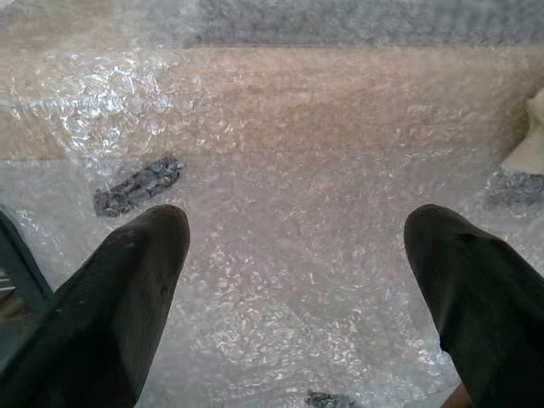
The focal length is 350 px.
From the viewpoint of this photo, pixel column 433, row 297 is 84 mm away.
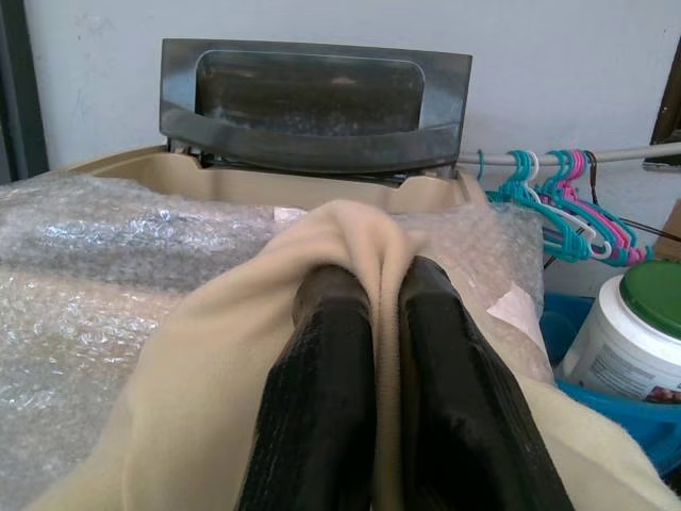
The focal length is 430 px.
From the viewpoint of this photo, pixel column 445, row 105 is 578 mm away.
